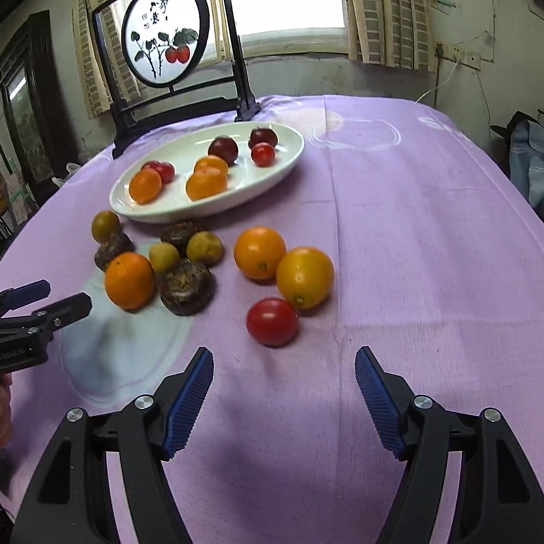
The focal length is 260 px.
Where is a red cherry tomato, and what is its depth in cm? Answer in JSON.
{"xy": [273, 325], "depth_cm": 14.3}
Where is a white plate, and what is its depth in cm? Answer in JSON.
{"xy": [242, 173], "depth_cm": 29.0}
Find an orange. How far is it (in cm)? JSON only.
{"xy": [129, 276], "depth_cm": 16.7}
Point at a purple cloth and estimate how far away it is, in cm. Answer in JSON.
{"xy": [456, 286], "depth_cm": 16.0}
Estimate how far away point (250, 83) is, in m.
0.874
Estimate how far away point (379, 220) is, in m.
0.214
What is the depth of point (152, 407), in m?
0.069
